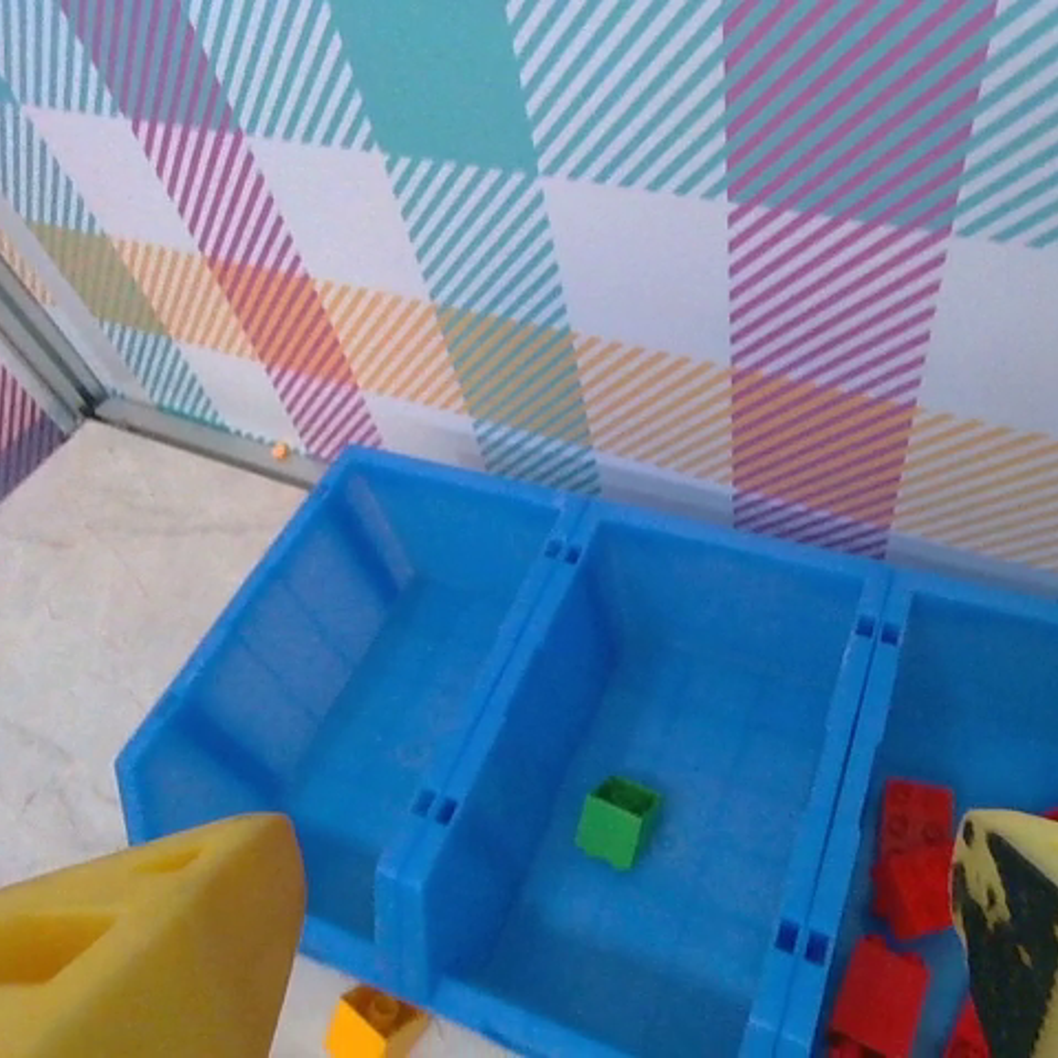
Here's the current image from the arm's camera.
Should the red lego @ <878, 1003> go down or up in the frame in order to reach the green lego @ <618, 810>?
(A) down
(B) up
(B)
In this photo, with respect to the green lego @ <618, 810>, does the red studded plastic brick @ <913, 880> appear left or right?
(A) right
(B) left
(A)
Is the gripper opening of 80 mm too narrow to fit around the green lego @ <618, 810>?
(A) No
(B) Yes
(A)
